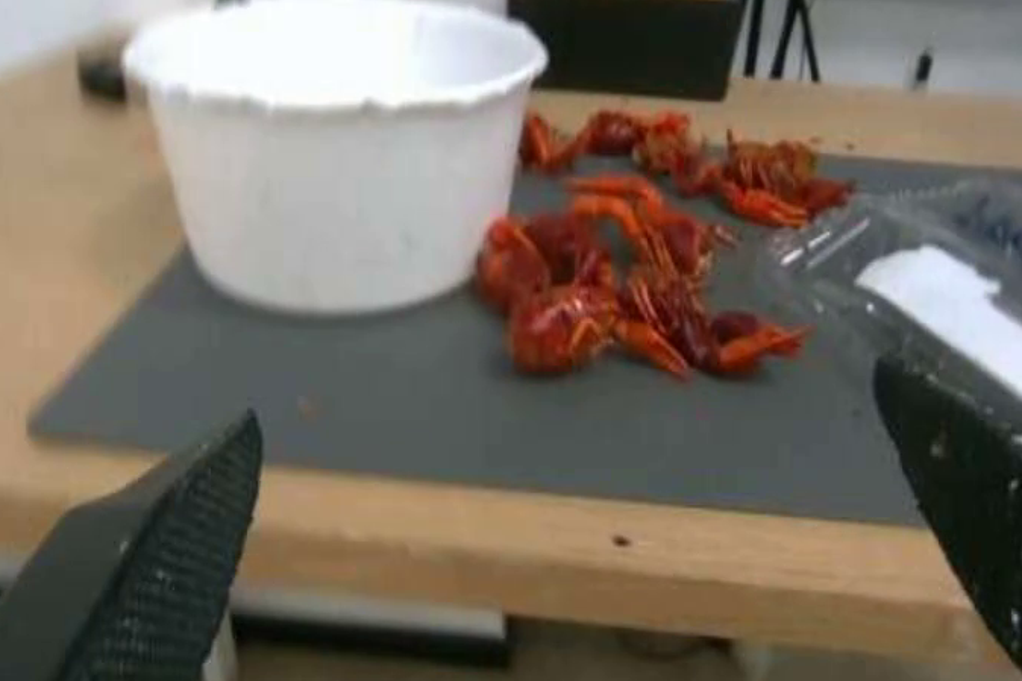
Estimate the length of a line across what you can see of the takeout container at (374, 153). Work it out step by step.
True span ≈ 18.3 cm
Edges: (164, 153), (514, 153)
Apparent span = 514 − 164 = 350 px
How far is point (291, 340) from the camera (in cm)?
37.5
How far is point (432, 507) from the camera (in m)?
0.29
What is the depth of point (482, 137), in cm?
37.6
